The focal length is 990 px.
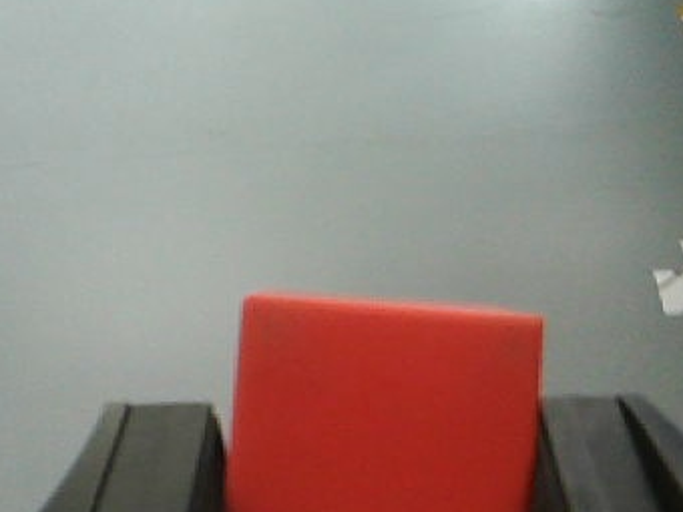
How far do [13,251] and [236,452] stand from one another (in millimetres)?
1441

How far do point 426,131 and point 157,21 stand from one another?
23.39 inches

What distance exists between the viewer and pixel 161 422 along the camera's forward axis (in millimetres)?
123

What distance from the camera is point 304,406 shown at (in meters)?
0.12

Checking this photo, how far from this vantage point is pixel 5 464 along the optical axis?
1265 mm

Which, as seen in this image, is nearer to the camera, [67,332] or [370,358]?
[370,358]

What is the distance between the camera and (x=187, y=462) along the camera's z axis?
0.12m

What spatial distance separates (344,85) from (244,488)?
153.3 cm

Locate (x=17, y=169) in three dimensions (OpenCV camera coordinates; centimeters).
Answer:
(-51.8, -13.9, 160.0)

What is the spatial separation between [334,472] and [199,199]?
55.36 inches

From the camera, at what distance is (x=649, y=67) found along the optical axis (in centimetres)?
155.9

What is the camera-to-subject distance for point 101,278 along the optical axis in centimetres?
143.4

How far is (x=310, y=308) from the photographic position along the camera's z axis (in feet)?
0.41

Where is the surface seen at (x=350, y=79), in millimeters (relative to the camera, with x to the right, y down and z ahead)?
(16, -296, 1637)

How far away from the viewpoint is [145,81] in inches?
66.98

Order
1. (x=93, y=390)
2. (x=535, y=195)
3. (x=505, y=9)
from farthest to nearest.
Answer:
(x=505, y=9)
(x=535, y=195)
(x=93, y=390)

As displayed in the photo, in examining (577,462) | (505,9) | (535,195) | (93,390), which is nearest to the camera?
(577,462)

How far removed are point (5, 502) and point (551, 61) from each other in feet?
3.40

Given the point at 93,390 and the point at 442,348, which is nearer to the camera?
the point at 442,348

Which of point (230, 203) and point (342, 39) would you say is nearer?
point (230, 203)

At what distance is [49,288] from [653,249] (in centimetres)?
84.8

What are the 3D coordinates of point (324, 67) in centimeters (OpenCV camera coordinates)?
(-2.8, -32.1, 166.4)

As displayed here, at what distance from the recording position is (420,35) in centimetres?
168.3
